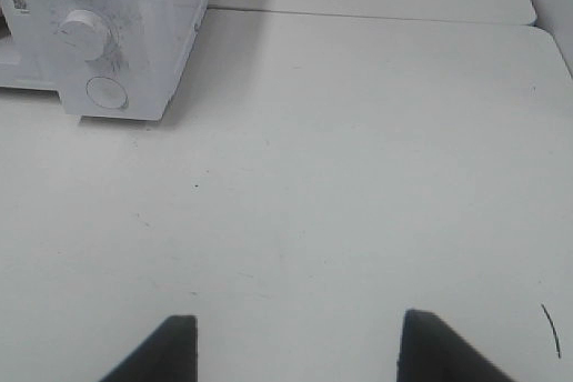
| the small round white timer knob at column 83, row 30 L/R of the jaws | Left. |
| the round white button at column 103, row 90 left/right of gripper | Left. |
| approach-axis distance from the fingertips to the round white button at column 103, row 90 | 410 mm. |
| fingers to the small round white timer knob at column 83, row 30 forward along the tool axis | 364 mm. |
